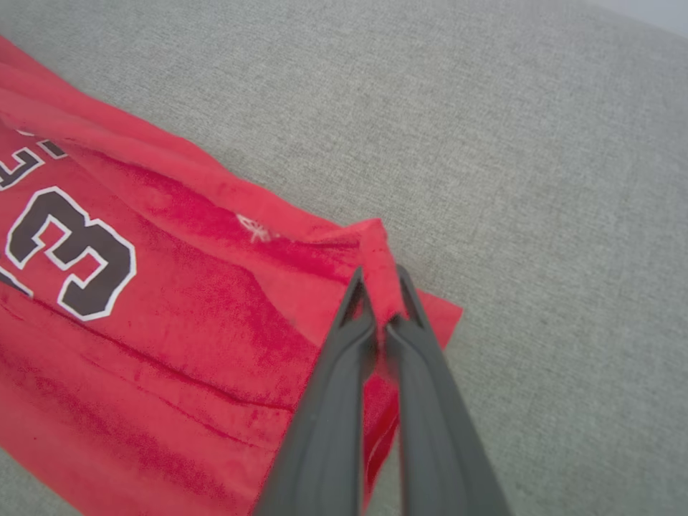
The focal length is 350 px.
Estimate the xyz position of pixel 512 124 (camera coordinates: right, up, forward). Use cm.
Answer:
(9.8, 7.8, 19.4)

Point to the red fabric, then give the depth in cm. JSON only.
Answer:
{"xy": [170, 300], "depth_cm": 17.3}

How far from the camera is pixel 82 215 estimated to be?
193 millimetres

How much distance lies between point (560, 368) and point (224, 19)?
29.4 centimetres

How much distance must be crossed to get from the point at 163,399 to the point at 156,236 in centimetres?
7.8

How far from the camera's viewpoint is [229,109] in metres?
0.209

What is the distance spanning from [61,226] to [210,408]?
12.7cm

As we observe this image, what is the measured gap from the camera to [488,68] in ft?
0.692

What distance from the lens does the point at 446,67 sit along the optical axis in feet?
0.698

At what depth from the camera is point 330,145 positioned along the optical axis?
195mm

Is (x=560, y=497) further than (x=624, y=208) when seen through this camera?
No

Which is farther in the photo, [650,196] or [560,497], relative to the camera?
[650,196]

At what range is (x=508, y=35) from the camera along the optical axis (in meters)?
0.224

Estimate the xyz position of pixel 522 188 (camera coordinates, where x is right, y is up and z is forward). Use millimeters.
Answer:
(96, 37, 178)

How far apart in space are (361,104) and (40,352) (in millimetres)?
206

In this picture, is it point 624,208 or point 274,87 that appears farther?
point 274,87

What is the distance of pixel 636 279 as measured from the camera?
0.159 metres

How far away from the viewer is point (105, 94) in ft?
0.727
